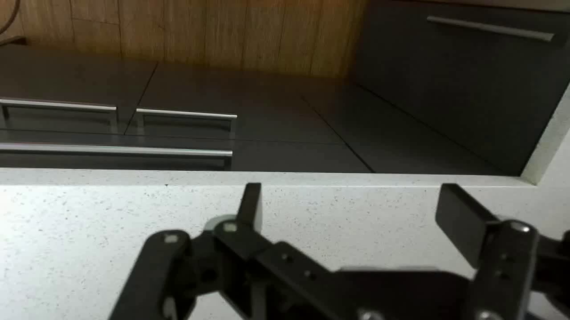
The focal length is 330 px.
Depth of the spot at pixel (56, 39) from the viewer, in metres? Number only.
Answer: 1.030
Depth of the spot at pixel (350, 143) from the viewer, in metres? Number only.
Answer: 0.608
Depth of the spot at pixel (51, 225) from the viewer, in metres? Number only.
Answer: 0.375
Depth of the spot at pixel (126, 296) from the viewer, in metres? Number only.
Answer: 0.084
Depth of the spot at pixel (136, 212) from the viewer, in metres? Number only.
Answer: 0.394
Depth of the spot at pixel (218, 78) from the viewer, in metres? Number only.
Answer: 0.903
